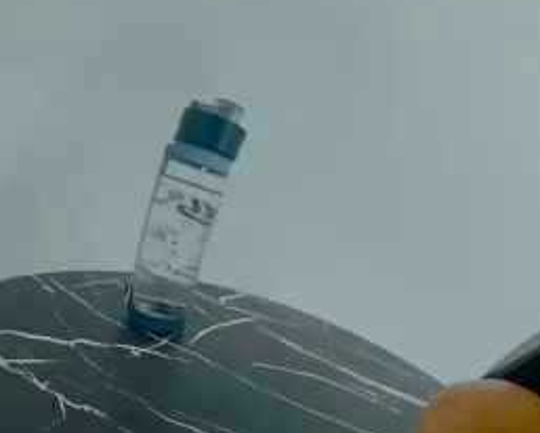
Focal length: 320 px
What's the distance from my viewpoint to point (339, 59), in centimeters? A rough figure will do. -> 74 cm
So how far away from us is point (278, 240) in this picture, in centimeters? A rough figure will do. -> 75 cm
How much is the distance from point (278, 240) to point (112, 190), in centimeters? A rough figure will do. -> 37 cm
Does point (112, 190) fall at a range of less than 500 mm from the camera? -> no
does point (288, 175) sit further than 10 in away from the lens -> yes
